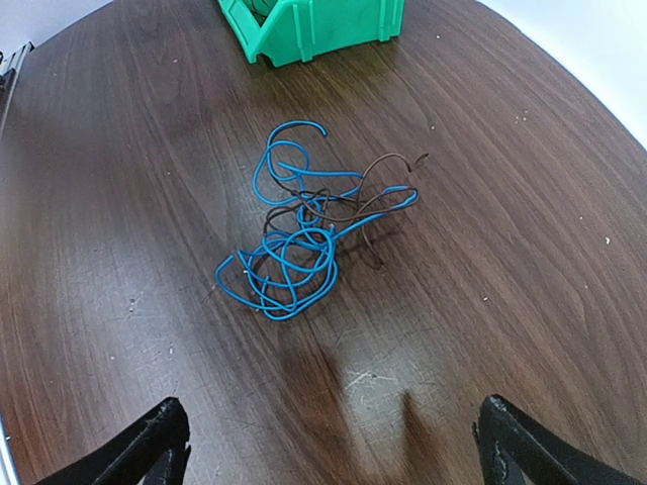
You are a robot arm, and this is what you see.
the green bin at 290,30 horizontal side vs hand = left
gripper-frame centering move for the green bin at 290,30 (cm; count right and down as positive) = [-4, -15]
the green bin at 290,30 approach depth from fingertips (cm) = 26
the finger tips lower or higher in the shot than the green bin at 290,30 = lower
